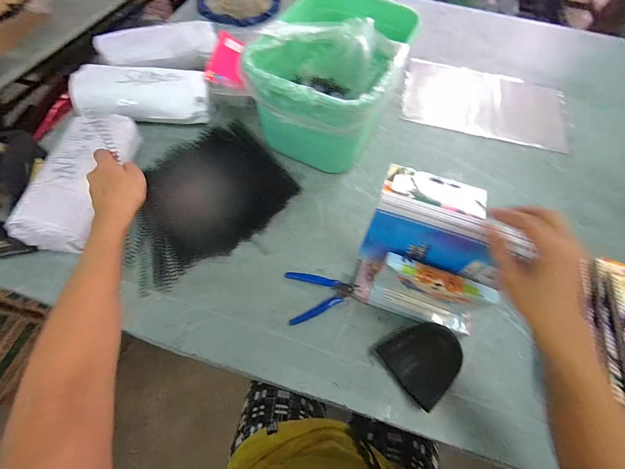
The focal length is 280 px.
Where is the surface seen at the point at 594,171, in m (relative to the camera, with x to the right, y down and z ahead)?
(0.616, -0.137, 0.623)

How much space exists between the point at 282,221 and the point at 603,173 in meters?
0.706

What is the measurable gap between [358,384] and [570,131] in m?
0.798

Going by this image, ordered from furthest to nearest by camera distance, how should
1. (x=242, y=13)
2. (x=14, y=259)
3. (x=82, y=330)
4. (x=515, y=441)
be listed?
(x=242, y=13), (x=14, y=259), (x=515, y=441), (x=82, y=330)

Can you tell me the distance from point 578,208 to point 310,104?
59.8 centimetres

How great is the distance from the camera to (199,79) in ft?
1.938

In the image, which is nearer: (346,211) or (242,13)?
(346,211)

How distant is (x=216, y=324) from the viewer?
45.0cm

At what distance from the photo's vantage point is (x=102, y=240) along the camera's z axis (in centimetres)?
33.2

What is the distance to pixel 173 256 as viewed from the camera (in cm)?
48.7

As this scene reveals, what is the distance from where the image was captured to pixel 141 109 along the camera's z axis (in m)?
0.610

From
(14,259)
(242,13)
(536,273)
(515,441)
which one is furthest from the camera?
(242,13)

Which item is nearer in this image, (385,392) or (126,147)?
(385,392)

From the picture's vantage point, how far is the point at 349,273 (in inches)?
19.55

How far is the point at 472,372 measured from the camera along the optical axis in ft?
1.419

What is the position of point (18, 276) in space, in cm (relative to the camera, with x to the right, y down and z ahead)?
(-51.9, 7.3, 50.3)

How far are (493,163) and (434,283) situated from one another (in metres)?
0.393

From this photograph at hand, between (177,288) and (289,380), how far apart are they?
0.234m

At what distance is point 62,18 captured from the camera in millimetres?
1114

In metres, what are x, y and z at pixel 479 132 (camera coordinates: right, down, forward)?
(0.407, -0.248, 0.694)

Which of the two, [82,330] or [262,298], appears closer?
[82,330]

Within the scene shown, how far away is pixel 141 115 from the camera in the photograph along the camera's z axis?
2.023 feet

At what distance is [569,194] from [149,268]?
83.9 centimetres
